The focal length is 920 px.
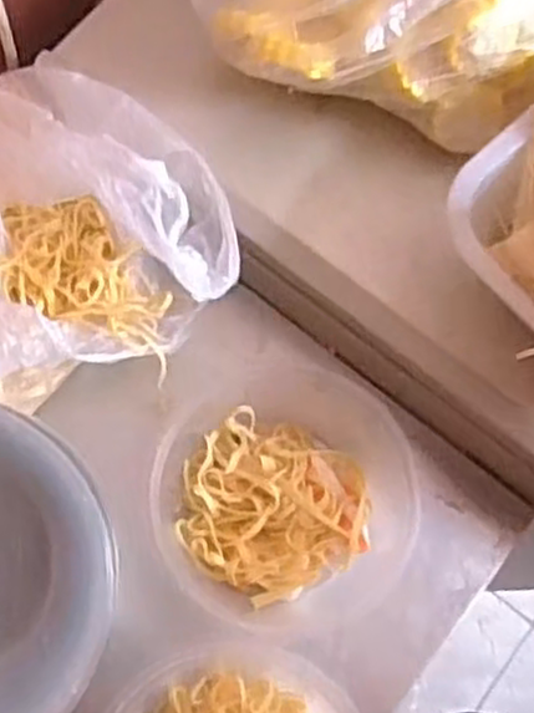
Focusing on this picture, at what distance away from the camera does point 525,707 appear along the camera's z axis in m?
1.39

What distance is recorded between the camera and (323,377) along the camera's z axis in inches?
25.42

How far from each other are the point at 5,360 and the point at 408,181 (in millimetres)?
269

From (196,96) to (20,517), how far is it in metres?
0.30

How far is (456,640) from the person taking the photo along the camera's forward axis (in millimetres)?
1373

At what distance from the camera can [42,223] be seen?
1.876 ft

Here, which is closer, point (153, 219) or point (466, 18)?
point (153, 219)

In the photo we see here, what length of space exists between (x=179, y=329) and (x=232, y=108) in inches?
6.18

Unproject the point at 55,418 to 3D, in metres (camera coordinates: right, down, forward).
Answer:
(-0.144, 0.042, 0.621)

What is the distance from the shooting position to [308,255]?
58.0 cm

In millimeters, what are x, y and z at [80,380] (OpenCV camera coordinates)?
(-129, 16, 626)

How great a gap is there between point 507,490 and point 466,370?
0.385 ft

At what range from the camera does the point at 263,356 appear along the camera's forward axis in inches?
25.64

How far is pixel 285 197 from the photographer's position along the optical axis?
59.0 cm

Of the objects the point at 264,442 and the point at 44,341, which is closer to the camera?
the point at 44,341

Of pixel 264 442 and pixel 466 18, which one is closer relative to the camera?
pixel 466 18

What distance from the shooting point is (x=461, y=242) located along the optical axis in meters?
0.52

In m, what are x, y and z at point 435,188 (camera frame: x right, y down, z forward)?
(0.103, -0.104, 0.566)

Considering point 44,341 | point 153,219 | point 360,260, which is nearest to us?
point 153,219

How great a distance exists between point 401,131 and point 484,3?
3.76 inches

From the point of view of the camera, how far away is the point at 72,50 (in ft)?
1.95

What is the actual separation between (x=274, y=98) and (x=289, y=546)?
28.9 centimetres

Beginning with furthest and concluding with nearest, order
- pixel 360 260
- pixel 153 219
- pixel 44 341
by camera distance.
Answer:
pixel 360 260 > pixel 44 341 > pixel 153 219
